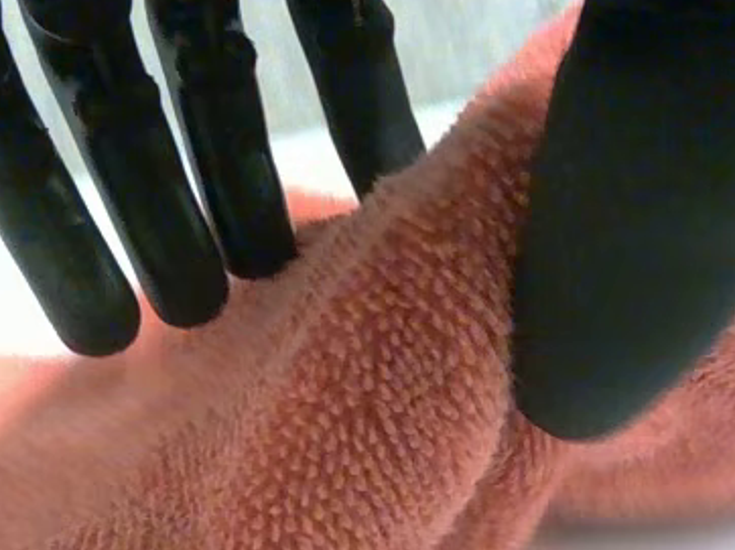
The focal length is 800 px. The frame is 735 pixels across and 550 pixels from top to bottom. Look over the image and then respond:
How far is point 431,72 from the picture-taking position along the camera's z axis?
2.405ft

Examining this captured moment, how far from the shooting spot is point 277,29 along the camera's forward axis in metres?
0.681

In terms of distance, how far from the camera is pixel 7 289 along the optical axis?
0.445m

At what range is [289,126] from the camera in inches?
28.02

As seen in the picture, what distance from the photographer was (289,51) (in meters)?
0.690
